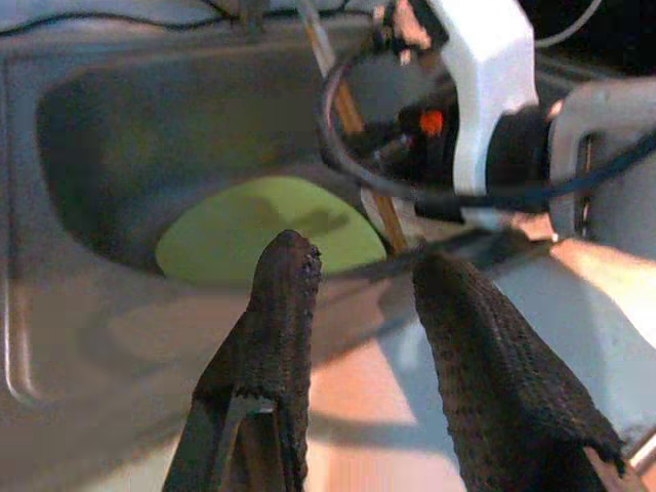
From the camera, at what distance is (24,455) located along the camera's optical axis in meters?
0.105

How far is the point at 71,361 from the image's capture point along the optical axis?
12.8cm

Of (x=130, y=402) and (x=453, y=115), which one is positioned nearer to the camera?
(x=130, y=402)

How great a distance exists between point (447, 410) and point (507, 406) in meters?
0.023

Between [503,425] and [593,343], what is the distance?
0.396ft

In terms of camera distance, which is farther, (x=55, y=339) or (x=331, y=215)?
(x=331, y=215)

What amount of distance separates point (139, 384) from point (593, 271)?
0.186m

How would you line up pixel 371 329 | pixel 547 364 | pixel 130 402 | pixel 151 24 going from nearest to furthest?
pixel 547 364 < pixel 130 402 < pixel 371 329 < pixel 151 24

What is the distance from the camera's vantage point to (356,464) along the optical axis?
4.52 inches

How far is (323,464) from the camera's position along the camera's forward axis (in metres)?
0.114

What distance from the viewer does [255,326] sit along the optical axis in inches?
2.74

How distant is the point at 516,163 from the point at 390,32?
68 mm

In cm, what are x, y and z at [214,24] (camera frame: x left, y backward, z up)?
(12.6, -44.2, 24.2)

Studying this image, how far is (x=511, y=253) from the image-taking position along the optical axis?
18.5 cm

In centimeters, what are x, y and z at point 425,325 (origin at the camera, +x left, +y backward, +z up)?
(-2.2, -9.7, -1.8)

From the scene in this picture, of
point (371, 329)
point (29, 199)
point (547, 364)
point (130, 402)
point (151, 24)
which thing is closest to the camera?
point (547, 364)

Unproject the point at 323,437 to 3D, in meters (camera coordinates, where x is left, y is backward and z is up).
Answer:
(0.002, -0.120, -0.054)

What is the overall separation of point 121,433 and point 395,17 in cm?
16.0

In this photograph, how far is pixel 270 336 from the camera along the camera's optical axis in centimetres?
6.7

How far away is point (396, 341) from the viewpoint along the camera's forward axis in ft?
0.478

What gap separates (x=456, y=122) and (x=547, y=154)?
38mm

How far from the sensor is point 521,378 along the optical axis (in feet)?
0.199
